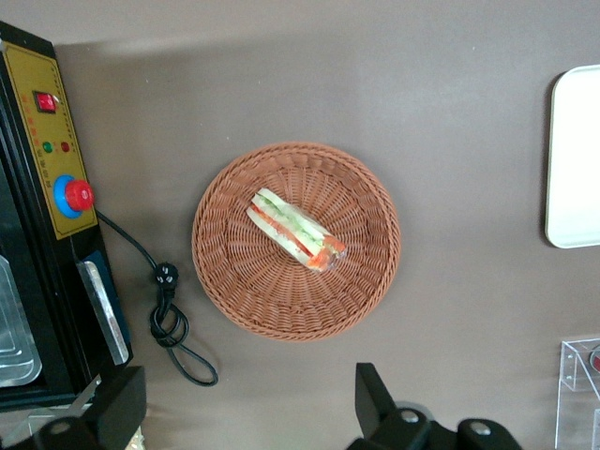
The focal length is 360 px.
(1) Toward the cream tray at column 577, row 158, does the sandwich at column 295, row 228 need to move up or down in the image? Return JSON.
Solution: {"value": "up"}
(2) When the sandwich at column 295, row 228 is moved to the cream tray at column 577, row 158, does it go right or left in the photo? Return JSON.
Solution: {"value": "right"}
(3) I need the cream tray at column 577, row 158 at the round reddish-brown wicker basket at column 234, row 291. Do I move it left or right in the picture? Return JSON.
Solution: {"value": "left"}
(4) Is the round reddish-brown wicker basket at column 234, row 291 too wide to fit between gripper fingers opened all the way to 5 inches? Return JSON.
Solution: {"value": true}
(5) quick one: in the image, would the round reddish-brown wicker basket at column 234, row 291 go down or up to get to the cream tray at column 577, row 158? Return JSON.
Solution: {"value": "up"}
